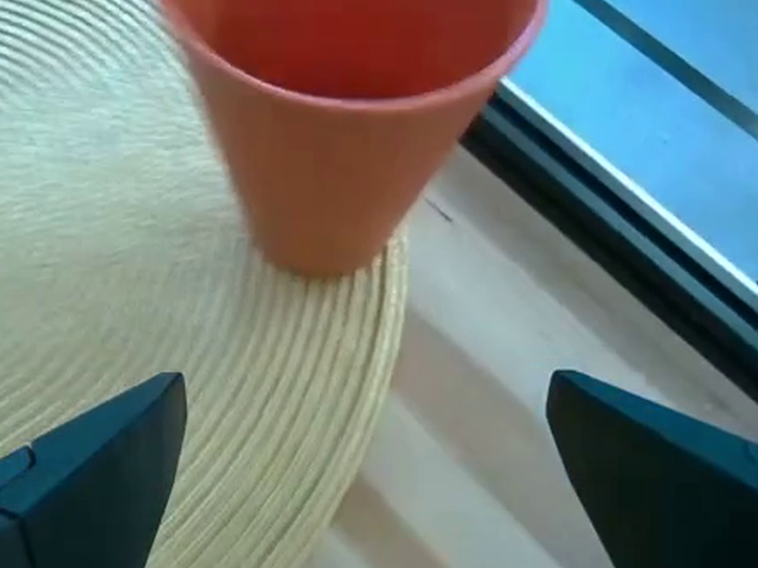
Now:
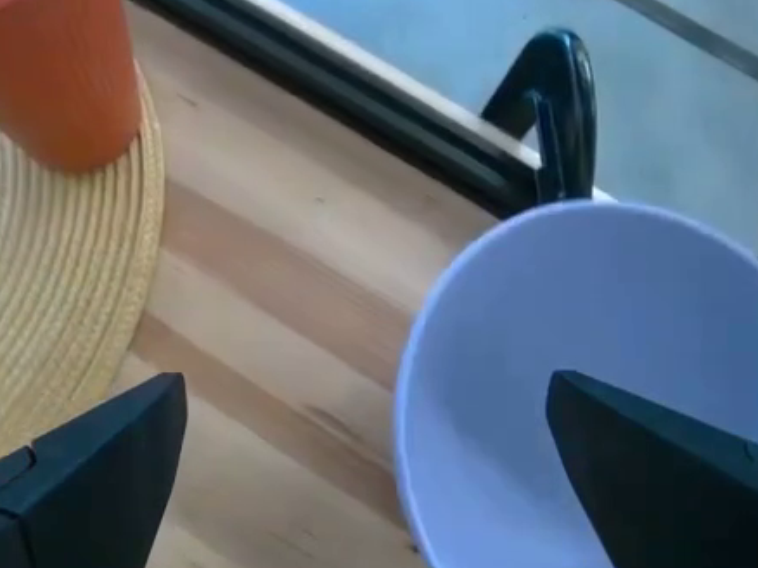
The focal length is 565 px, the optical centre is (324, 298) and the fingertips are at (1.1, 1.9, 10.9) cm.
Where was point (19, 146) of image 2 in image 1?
[249, 231]
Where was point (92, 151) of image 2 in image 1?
[335, 260]
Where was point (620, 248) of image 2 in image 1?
out of view
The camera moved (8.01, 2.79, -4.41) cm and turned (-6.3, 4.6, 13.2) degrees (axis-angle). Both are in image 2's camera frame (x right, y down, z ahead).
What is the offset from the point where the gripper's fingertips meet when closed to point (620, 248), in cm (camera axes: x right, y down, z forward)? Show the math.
In image 1: out of view, so can't triangulate
Depth by eye ≈ 18.4 cm
Right of the camera = (x - centre x) * depth / focal length = (620 - 324) * 18.4 / 565 = 9.6 cm
Down from the camera = (y - centre y) * depth / focal length = (248 - 298) * 18.4 / 565 = -1.6 cm
From the fingertips = (right, down, depth) - fingertips = (9.6, -1.6, 18.4) - (1.1, 1.9, 10.9) = (8.5, -3.5, 7.5) cm
Between the fingers? no
